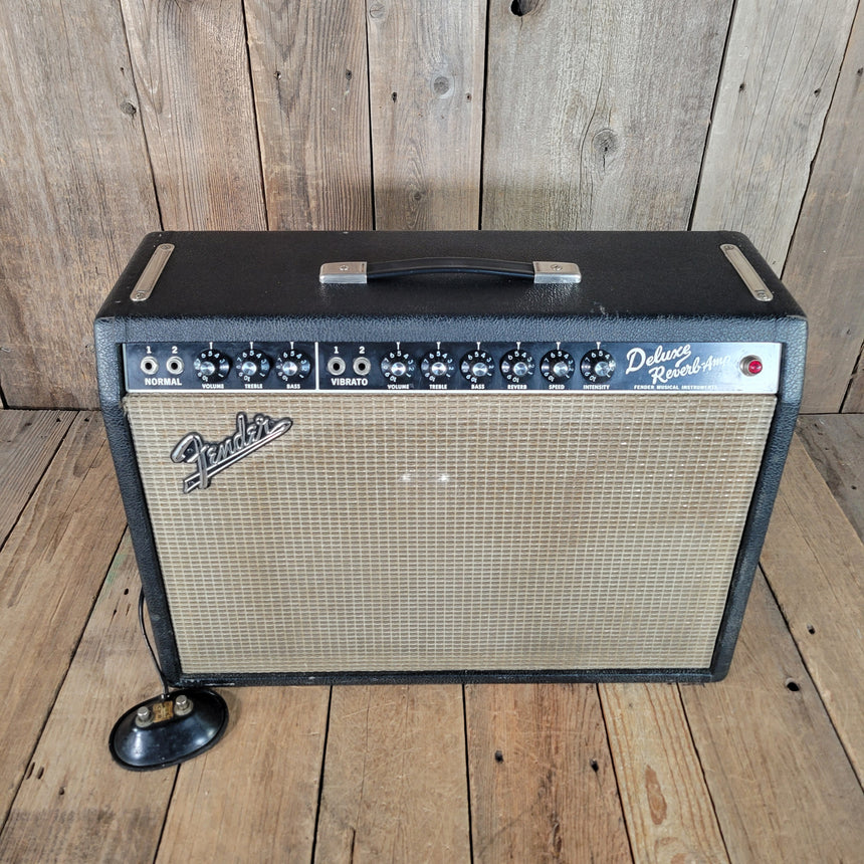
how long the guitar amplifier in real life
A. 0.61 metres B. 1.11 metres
A
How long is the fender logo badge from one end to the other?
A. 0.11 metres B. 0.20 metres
A
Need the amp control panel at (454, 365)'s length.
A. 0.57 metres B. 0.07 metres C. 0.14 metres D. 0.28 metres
A
